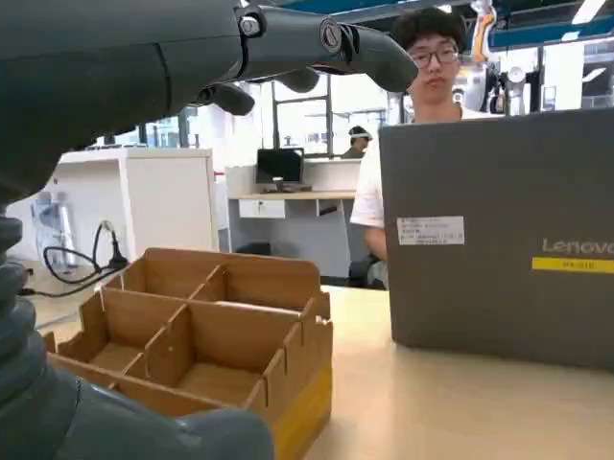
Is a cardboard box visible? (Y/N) Y
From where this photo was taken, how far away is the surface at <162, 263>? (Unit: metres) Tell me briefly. 0.401 metres from the camera.
